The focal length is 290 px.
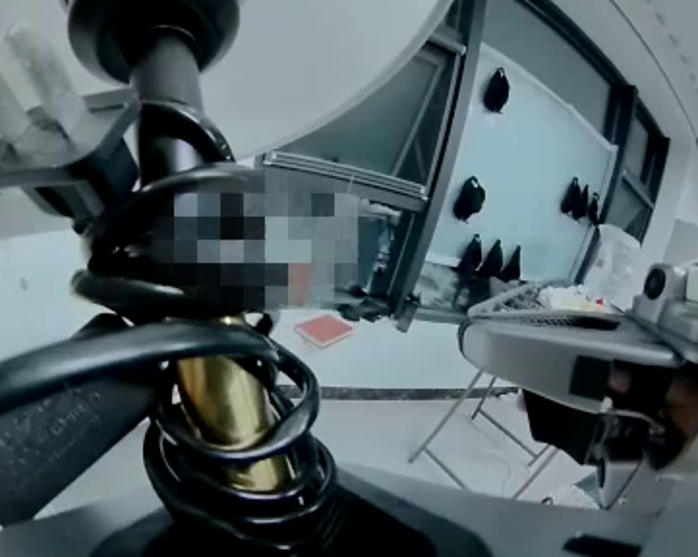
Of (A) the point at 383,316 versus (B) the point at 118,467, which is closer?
(B) the point at 118,467

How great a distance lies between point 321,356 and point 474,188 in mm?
1267

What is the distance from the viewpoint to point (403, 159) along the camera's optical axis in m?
1.729

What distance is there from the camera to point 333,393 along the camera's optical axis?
1.487 m

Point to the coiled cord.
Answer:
(82, 360)

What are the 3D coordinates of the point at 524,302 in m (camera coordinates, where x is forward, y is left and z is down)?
(1.071, -0.663, 0.076)

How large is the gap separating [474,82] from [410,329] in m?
1.396

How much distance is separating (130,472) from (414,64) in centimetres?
222.3

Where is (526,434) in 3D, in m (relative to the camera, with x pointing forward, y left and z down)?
(1.641, -1.172, 0.927)

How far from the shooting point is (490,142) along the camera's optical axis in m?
1.636

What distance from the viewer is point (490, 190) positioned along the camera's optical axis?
175.0 cm

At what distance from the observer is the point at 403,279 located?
1.696 m

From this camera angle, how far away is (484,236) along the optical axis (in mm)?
1853

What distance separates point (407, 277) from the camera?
1.676m

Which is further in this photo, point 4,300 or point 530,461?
point 530,461

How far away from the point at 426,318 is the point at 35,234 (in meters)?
1.837

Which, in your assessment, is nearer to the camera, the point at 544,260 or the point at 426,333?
the point at 426,333

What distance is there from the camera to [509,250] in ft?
6.475
